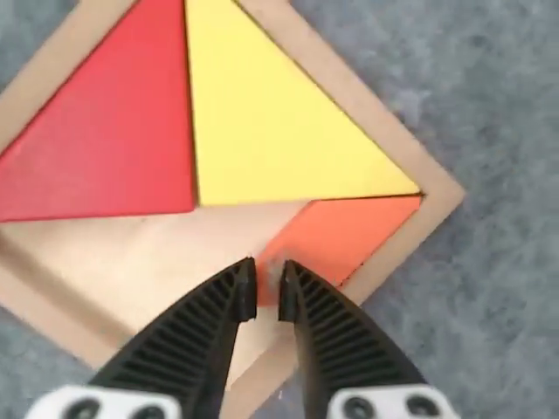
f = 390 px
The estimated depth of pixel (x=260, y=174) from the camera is 0.118m.
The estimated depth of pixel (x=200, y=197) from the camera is 0.118m.
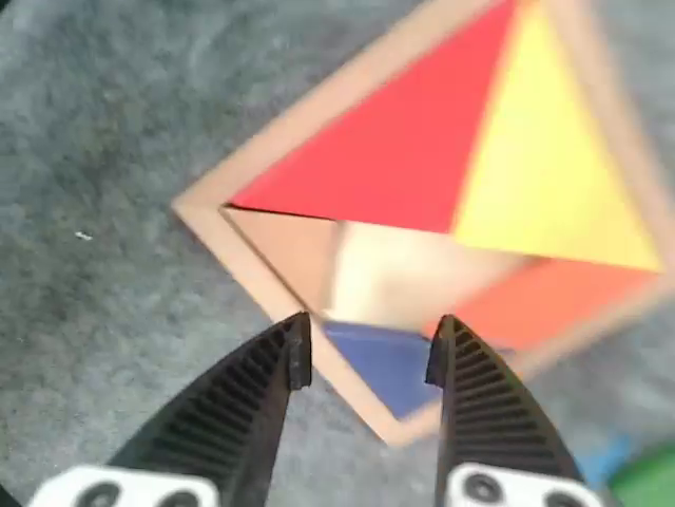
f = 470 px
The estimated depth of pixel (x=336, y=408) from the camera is 0.180m.
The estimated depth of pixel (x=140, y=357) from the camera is 0.169m.
